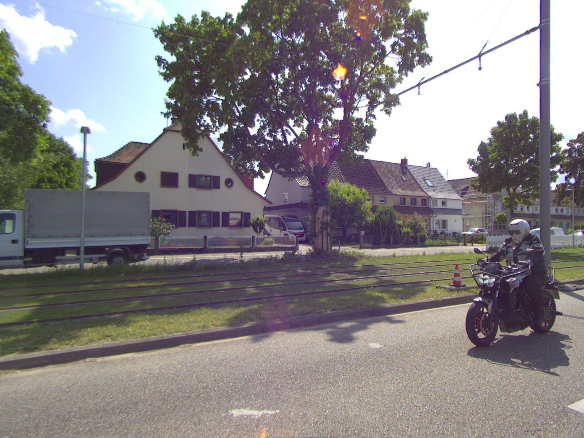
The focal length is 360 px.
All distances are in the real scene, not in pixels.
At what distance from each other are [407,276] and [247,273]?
16.7ft

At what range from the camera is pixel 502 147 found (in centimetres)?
2471

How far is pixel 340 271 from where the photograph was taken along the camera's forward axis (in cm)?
1229

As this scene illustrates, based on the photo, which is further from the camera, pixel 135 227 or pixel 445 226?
pixel 445 226

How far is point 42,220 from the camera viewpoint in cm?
1244

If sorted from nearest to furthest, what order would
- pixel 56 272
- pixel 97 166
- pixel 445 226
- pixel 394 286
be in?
pixel 394 286 < pixel 56 272 < pixel 97 166 < pixel 445 226

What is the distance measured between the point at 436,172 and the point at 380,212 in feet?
77.3

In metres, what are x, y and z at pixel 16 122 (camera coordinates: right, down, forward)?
(-8.75, -2.95, 11.99)

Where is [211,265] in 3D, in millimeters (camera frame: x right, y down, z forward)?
(-2880, 1627, 13157)

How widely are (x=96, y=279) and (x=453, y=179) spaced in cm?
5997

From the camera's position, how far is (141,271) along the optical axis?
12.0m

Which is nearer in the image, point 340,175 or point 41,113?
point 41,113

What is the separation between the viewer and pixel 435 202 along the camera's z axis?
4714 centimetres

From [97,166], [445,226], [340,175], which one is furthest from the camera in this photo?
[445,226]

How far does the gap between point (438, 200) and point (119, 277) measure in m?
44.4

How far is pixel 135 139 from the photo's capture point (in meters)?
30.4

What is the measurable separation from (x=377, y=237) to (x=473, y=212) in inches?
1235

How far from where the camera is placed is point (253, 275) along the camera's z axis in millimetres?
11073

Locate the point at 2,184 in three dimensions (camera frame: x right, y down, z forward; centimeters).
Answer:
(-1416, -161, 1849)

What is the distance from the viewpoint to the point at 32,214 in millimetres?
12297

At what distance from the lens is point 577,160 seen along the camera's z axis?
35.3 meters

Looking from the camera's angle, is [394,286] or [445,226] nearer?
[394,286]

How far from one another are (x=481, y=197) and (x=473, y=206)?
10.5 ft
